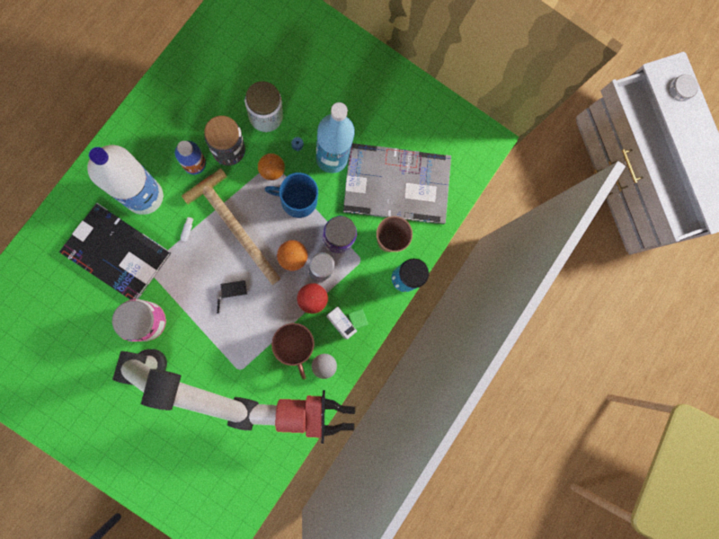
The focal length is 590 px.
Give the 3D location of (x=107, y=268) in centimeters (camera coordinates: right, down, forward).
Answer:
(-56.5, -0.3, 133.2)

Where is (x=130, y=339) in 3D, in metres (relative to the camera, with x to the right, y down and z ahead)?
(-0.473, 0.144, 1.229)

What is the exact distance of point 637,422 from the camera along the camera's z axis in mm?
2378

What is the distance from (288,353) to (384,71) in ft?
2.373

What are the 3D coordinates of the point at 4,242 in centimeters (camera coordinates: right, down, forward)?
(-132.9, -9.9, 222.9)

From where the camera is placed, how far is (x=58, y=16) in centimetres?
234.6

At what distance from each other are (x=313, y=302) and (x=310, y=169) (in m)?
0.327

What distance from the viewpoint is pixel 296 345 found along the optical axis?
4.472 ft

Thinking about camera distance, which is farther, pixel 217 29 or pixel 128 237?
pixel 217 29

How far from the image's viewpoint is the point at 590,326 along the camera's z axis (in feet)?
7.891

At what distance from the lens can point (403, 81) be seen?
146.5cm

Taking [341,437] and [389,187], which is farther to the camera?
[341,437]

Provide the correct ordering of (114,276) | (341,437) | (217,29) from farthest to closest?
(341,437)
(217,29)
(114,276)

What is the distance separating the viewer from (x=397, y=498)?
1274 mm

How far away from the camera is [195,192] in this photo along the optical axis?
1359 millimetres

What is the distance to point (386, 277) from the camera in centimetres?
140.5

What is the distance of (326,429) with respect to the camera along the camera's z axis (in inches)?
47.90

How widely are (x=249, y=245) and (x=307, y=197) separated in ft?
0.592

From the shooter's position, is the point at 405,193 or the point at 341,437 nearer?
the point at 405,193

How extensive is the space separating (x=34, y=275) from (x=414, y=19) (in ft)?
3.342

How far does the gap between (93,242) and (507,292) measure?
99.5 cm

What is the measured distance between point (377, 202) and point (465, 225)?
3.504 feet

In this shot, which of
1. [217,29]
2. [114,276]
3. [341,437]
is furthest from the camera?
[341,437]
